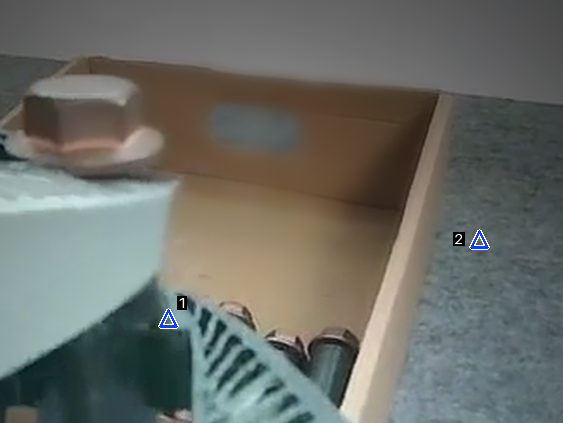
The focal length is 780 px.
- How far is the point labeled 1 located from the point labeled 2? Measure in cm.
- about 27.6 centimetres
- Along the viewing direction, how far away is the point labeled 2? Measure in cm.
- about 36.6 centimetres
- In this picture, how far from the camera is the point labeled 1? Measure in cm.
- about 10.9 centimetres
